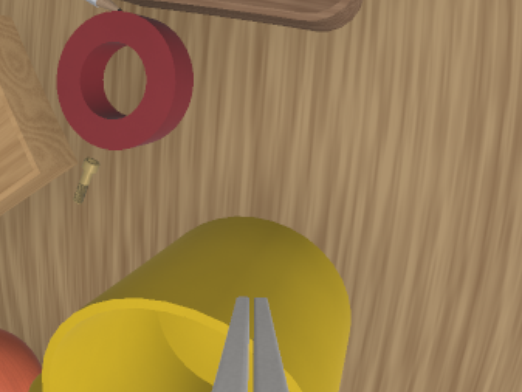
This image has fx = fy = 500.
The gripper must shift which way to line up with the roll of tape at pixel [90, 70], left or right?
Left.
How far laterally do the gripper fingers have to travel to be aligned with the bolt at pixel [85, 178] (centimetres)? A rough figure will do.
Left: 8 centimetres.
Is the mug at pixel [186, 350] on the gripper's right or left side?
Left.
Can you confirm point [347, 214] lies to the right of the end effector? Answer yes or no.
Yes.
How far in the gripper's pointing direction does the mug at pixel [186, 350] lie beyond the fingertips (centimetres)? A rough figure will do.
9 centimetres.
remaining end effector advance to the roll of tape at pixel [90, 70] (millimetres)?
124 millimetres.
